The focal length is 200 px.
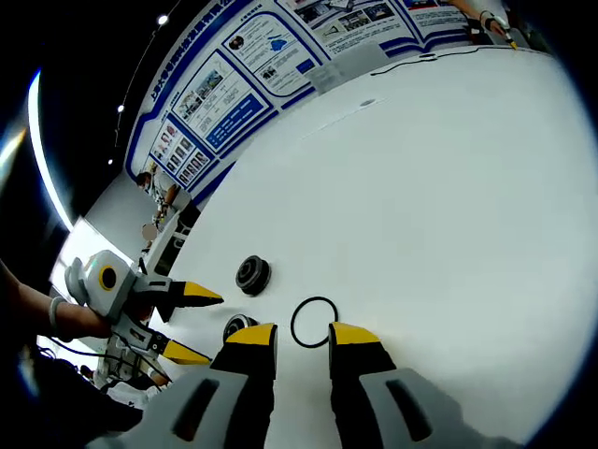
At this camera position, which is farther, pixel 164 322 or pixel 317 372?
pixel 164 322

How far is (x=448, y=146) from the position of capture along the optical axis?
0.159m

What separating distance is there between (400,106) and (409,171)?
0.211 m

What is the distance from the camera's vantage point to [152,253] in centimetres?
161.0

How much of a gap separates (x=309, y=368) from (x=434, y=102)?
39.8 centimetres

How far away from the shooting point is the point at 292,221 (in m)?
0.253

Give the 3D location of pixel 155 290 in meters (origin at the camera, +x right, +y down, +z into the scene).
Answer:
(-0.174, 0.070, 0.179)

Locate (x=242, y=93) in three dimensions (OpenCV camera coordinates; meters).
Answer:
(-0.702, -1.607, 1.822)

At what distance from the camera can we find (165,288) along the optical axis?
18.6 cm

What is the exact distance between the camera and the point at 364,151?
0.254 m

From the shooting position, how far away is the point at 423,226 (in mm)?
134

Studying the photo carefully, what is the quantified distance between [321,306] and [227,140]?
2.768 meters

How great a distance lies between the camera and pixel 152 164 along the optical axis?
9.046 feet

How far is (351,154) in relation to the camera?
0.269 m

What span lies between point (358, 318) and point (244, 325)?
0.101 metres

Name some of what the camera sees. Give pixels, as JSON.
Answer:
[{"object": "black rubber ring", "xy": [315, 323]}]

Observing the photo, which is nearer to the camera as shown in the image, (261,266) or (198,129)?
(261,266)

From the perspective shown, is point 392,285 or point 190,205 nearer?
point 392,285
